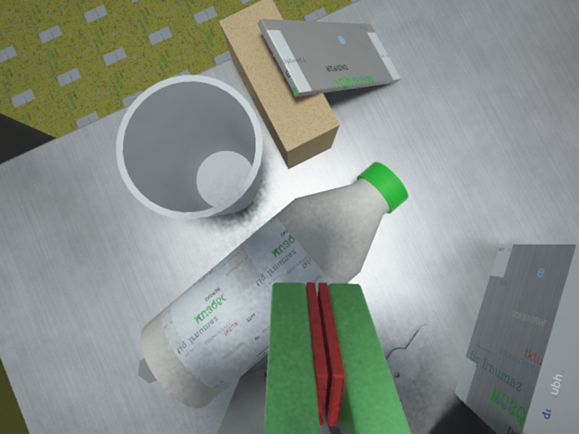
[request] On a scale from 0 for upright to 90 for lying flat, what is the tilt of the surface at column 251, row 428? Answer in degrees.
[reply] 0 deg.
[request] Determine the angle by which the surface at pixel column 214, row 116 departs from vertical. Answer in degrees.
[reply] 7 deg.
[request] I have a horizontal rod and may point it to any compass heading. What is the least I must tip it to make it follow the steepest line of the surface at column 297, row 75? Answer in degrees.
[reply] 36 deg.
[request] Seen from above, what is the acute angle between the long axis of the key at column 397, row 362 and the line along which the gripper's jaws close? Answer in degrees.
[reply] 55 deg.
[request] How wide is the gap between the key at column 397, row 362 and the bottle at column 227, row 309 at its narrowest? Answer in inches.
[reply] 2.4 inches.
